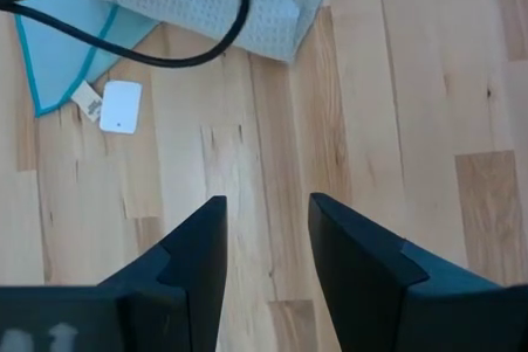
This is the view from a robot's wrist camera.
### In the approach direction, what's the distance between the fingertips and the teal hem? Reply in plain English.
Looks like 275 millimeters.

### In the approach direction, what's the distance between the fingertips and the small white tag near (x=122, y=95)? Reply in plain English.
Looks like 268 millimeters.

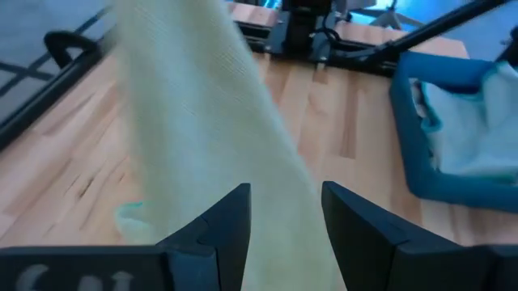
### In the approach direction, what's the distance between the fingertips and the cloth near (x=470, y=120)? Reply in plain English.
Looks like 289 millimeters.

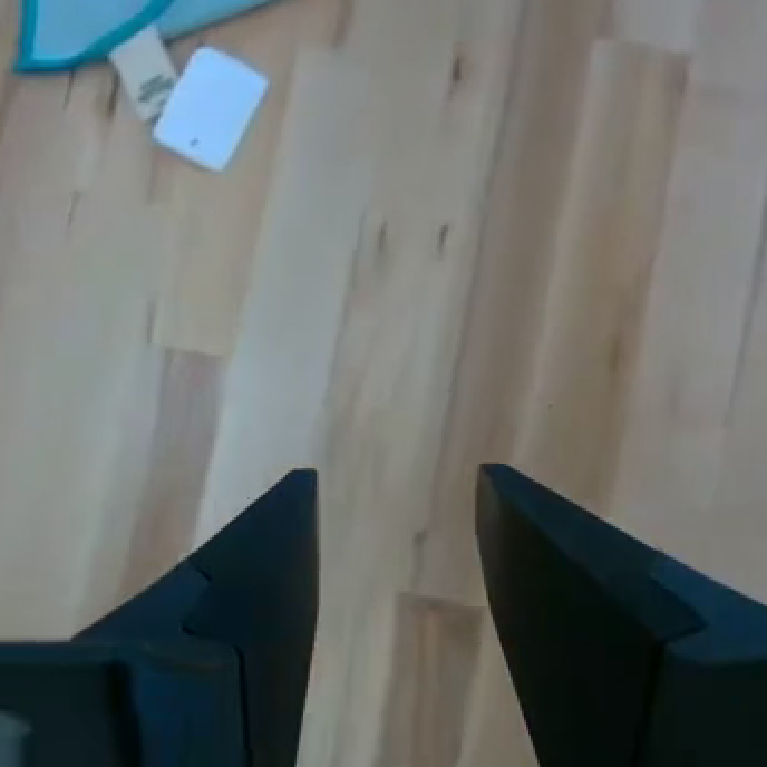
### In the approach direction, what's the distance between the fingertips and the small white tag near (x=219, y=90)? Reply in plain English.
Looks like 254 millimeters.

